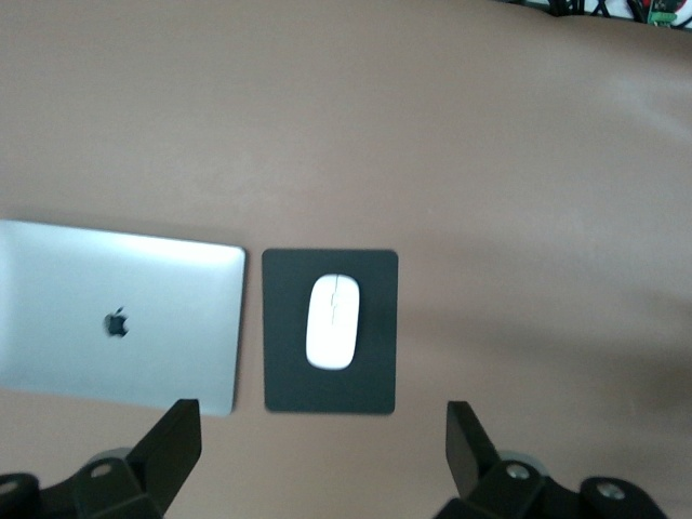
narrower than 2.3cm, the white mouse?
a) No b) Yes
a

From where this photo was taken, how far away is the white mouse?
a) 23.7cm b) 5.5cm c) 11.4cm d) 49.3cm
d

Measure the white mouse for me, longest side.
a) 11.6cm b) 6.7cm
a

